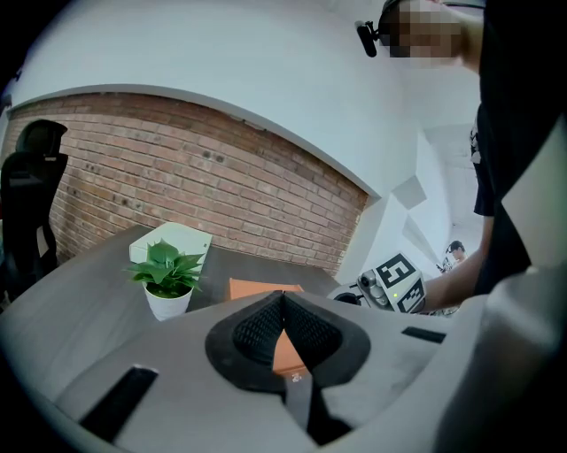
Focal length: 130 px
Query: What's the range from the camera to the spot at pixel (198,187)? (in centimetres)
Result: 60 cm
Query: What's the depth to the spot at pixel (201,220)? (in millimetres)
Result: 640 mm
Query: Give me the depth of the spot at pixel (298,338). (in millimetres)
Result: 79 mm
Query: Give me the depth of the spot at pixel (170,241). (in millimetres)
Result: 424 mm
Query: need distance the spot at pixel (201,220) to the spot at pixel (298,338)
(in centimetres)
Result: 72 cm
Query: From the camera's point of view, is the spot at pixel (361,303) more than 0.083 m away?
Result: Yes
